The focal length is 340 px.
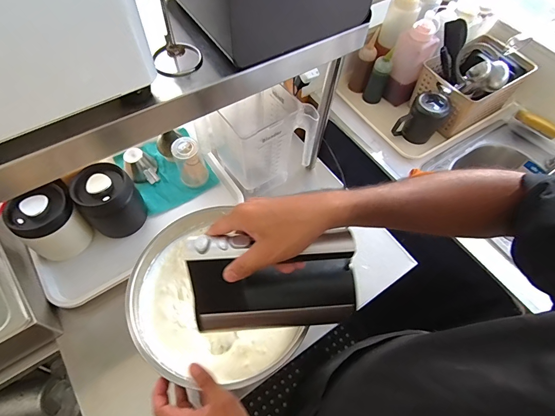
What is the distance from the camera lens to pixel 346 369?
45.3 centimetres

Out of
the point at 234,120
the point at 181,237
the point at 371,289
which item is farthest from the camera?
the point at 234,120

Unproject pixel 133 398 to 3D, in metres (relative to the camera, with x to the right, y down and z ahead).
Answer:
(-0.244, 0.325, 0.574)

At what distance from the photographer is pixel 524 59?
2.876 ft

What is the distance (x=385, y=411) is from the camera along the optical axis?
31.4 cm

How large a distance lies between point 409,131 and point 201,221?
0.602m

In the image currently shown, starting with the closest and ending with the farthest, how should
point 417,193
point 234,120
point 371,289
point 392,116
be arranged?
point 417,193
point 371,289
point 234,120
point 392,116

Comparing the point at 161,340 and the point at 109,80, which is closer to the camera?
the point at 109,80

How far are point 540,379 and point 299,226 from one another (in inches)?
8.07

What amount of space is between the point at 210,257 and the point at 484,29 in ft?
3.309

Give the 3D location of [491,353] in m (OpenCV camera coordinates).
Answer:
(0.168, 0.114, 0.265)

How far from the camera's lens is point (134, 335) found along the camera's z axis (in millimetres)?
465

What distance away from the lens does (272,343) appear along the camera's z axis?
0.486 metres

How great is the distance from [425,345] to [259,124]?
561mm

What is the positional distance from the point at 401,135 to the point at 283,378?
68.3 cm

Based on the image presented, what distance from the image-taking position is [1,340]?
49.9cm

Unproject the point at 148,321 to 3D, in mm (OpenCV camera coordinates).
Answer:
(-194, 172, 510)

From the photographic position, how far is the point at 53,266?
24.96 inches

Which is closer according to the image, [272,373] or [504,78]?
[272,373]

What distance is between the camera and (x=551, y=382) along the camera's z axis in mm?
209

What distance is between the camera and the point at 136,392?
58.1cm

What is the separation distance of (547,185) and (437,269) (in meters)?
0.465

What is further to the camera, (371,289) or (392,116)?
(392,116)
